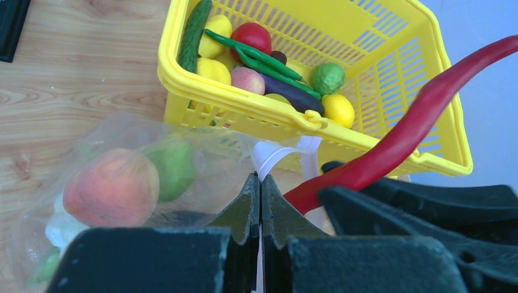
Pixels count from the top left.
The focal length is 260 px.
Operator: Tap the dark eggplant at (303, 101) on its right side, camera view. Does the dark eggplant end up closer or farther, relative to the yellow pepper at (218, 24)?
Robot: Closer.
Operator: Cropping in from just one edge, from which edge, bottom or top, would the yellow pepper at (218, 24) survive longer than the dark eggplant?
Robot: Bottom.
Operator: If this photo were rotated a quarter turn clockwise, would the dark eggplant end up above or below the yellow pepper at (218, 24)?
Robot: Below.
Operator: If you slide a sheet of paper up over the printed photo from its bottom edge, which of the dark eggplant or the yellow pepper at (218, 24) gets hidden first?
Robot: The dark eggplant.
